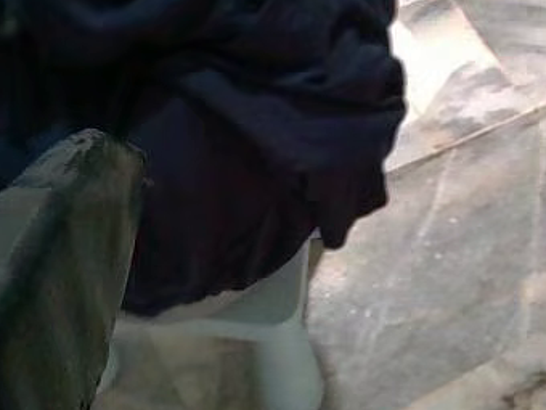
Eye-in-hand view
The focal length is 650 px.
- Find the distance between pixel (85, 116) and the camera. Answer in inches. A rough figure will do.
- 12 inches
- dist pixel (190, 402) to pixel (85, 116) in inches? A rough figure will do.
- 24 inches
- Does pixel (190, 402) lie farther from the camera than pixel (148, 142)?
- yes
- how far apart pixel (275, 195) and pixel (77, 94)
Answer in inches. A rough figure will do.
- 4 inches
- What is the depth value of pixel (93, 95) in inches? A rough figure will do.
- 12 inches
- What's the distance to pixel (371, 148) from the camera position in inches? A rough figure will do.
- 13 inches
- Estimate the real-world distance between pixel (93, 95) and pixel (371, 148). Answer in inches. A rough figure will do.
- 6 inches
